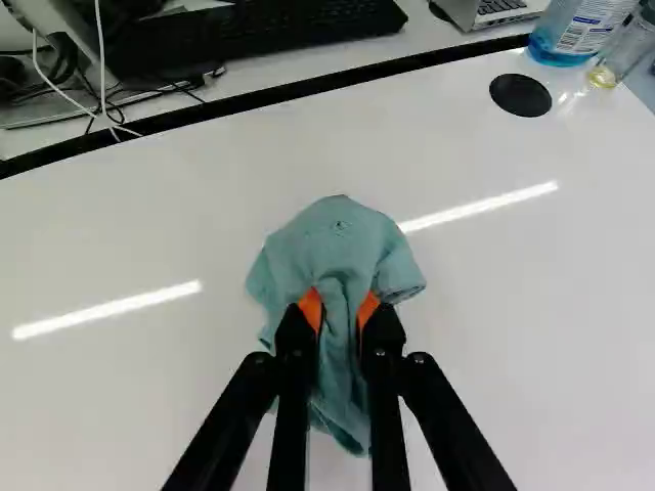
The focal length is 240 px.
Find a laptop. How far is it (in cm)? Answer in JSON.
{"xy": [469, 14], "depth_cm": 36.1}
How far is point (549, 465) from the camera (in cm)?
19.8
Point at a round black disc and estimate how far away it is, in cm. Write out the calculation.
Position in the image: (519, 94)
Opposite edges: (491, 85), (551, 105)
Size in the image = √((551 − 491)² + (105 − 85)²) = 63 px
Actual size ≈ 8.9 cm
Distance = focal length × actual size ÷ size in the image = 240 × 8.9 ÷ 63 = 33.9 cm
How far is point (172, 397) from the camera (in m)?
0.218
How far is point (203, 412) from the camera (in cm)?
21.4
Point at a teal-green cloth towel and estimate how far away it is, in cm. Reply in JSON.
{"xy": [342, 248], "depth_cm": 13.7}
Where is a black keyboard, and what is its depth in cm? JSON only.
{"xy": [176, 46], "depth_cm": 33.8}
